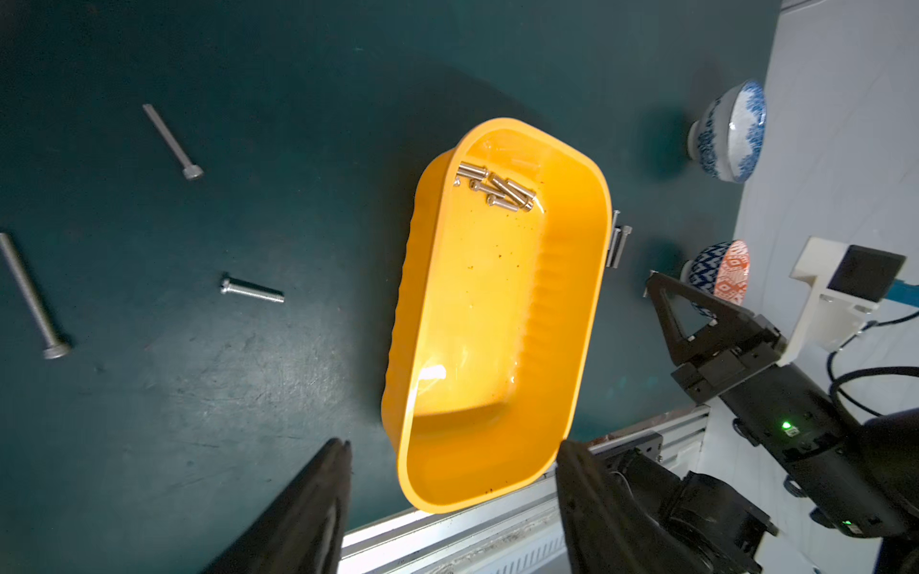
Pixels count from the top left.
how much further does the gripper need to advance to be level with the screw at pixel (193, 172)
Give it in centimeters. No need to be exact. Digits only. 11
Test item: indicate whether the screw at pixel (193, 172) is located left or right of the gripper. left
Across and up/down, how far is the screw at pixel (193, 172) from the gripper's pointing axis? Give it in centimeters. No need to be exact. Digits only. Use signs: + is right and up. [-13, 6]
